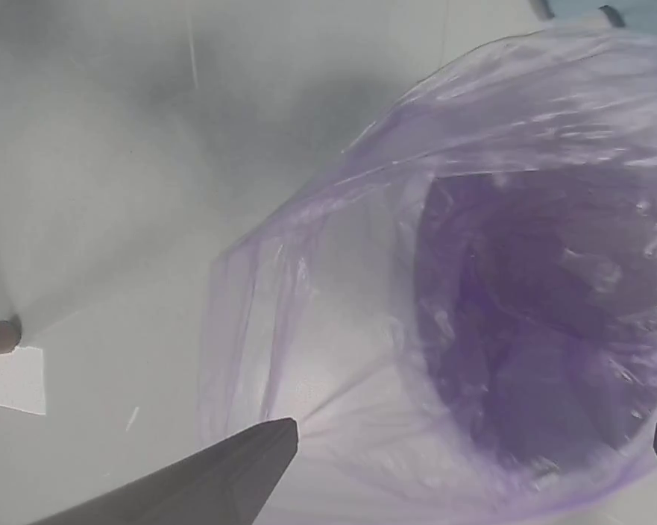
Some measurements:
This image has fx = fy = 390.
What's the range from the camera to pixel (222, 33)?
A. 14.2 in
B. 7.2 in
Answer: A
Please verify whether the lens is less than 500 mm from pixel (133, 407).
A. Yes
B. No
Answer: A
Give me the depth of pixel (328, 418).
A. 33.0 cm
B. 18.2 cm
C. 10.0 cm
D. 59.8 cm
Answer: A
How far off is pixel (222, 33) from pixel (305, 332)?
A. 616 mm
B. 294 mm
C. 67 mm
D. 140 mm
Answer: B
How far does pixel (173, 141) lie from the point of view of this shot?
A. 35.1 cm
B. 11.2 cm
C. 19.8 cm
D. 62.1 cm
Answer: A
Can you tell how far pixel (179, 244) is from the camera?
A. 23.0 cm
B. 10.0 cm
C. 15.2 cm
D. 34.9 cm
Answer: D
